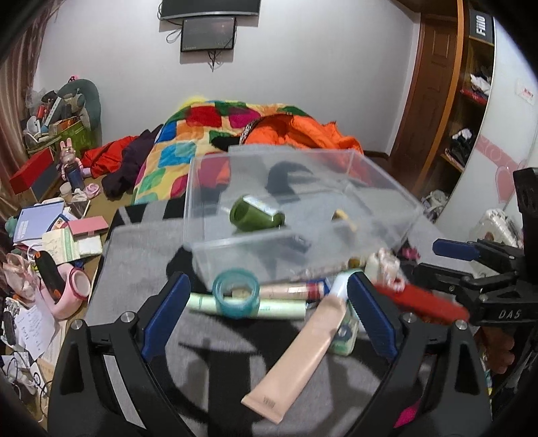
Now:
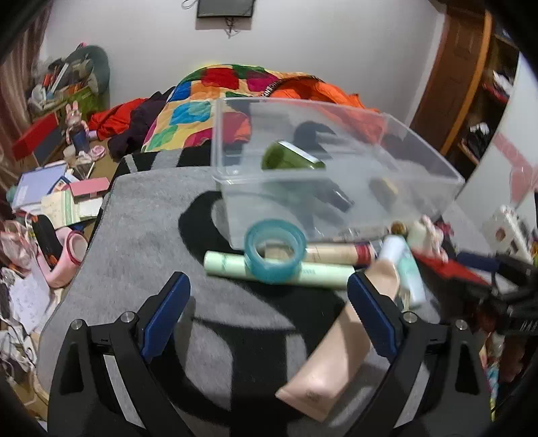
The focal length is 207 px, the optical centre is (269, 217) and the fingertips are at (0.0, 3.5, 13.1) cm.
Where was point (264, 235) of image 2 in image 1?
[230, 281]
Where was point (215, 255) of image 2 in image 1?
[193, 297]
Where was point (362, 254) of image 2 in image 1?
[312, 291]
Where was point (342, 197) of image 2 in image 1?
[301, 241]
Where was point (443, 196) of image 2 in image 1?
[408, 221]
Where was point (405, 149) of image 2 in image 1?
[369, 183]
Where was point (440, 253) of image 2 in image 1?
[394, 282]
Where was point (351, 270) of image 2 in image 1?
[304, 304]
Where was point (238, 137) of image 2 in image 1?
[219, 181]
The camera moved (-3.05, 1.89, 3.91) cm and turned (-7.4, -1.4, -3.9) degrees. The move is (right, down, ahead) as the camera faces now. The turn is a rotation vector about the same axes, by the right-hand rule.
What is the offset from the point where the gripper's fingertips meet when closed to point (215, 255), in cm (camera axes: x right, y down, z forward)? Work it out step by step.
Match in image 1: (193, 297)
Lens distortion: too large to triangulate
Estimated depth ≈ 13.8 cm
Right of the camera ≈ -3.8 cm
Down from the camera ≈ 2.7 cm
Offset = (right, down, depth) - fingertips = (-3.8, 2.7, 13.8) - (0.0, 3.5, 13.1) = (-3.8, -0.8, 0.7) cm
Would closing now pinch that exact spot? maybe
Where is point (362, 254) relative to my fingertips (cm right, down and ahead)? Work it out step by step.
Match in image 1: (312, 291)
Lens distortion: too large to triangulate
Estimated depth ≈ 14.1 cm
Right of the camera ≈ 6.9 cm
Down from the camera ≈ 2.8 cm
Offset = (right, down, depth) - fingertips = (6.9, 2.8, 14.1) - (0.0, 3.5, 13.1) = (6.9, -0.7, 1.0) cm
Would closing now pinch that exact spot? no
